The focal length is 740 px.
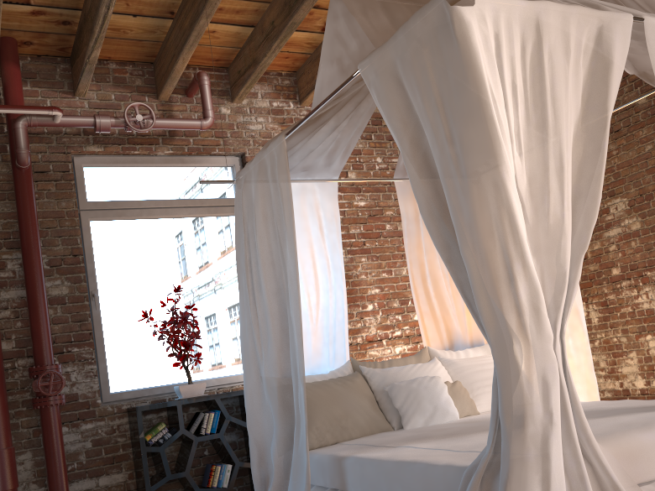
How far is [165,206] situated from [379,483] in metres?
3.18

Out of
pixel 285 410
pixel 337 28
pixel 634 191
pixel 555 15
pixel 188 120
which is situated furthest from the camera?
pixel 634 191

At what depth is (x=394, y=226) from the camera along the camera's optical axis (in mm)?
6445

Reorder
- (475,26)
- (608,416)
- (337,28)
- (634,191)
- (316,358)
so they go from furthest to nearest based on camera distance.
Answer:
(634,191) > (316,358) > (337,28) > (608,416) > (475,26)

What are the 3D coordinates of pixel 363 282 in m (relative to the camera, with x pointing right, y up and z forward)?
(0.30, -0.31, 6.20)

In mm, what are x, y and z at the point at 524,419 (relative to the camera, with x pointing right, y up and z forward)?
(640, -562, 2331)

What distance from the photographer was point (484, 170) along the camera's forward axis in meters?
2.46

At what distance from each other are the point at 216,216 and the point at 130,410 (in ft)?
5.37

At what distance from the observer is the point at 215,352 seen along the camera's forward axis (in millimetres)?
5624

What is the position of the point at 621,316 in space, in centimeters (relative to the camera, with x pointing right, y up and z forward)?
(257, -61, 630)

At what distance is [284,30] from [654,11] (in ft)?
7.97

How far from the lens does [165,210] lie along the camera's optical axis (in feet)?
18.6

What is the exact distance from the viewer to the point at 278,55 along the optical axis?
5.98 metres

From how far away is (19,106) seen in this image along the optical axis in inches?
188

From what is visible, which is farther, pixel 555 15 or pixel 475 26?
pixel 555 15

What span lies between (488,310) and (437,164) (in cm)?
57

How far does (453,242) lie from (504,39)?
2.36 feet

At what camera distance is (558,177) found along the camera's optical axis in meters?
2.56

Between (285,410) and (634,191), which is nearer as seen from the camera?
(285,410)

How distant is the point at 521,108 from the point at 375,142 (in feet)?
13.0

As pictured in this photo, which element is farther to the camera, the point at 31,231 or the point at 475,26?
the point at 31,231

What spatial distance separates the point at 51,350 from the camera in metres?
4.84

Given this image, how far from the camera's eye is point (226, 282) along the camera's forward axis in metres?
5.78
